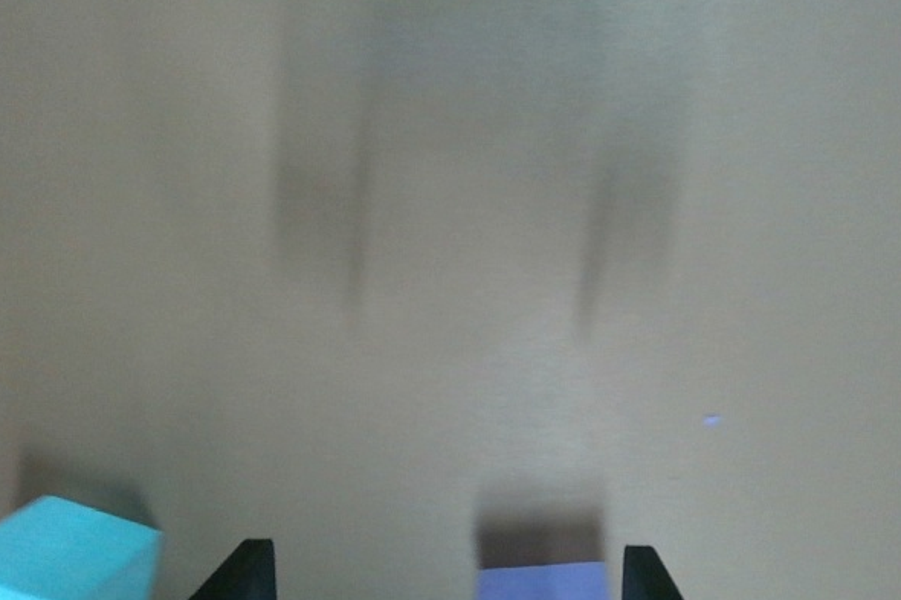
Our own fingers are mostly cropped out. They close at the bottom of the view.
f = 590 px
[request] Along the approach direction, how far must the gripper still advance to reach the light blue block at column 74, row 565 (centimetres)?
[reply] approx. 8.3 cm
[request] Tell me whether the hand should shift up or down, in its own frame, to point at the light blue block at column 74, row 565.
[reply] down
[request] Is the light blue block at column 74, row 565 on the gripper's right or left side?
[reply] left
